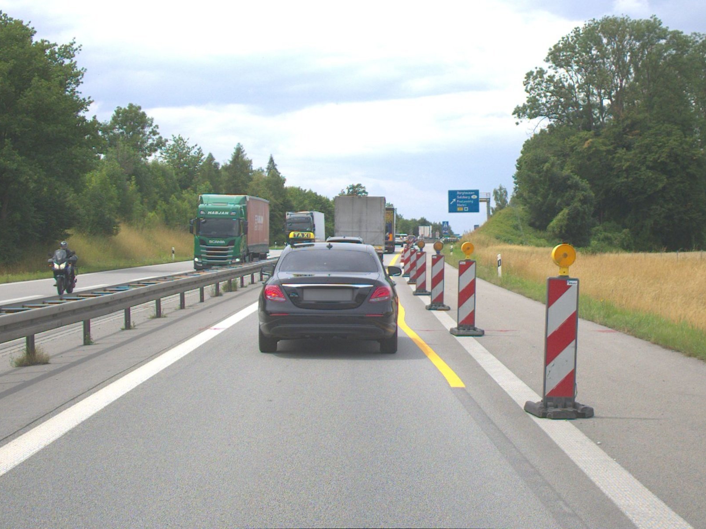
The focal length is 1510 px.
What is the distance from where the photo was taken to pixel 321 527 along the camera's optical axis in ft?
26.5

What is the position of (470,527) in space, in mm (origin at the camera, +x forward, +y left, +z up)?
(8116, -629, -1401)

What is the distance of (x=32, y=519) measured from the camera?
8.08m

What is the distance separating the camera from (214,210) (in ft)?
256

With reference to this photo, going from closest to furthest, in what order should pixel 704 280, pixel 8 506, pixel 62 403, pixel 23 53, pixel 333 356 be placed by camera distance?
pixel 8 506 < pixel 62 403 < pixel 333 356 < pixel 704 280 < pixel 23 53

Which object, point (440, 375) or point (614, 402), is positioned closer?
point (614, 402)

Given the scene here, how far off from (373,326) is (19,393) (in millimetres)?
4600

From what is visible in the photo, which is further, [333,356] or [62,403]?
[333,356]

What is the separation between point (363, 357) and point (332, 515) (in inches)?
433

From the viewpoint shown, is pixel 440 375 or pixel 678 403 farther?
pixel 440 375

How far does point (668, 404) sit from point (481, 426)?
2.67 metres

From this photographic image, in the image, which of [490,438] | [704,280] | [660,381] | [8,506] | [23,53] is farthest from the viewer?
[23,53]

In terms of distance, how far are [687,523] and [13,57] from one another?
75.3m

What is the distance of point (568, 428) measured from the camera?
12.4 meters

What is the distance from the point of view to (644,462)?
10419 mm

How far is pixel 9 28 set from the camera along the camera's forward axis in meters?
79.4

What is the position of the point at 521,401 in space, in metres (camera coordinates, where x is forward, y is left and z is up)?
(13.52, -1.51, -1.22)

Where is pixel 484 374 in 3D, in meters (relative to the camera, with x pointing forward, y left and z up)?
(17.24, -1.50, -1.24)

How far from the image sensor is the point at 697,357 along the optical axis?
64.8 feet

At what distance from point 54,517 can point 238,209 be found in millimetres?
69938

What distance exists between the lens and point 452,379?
16.4 m

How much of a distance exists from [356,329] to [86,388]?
4036mm

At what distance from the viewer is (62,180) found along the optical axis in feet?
260
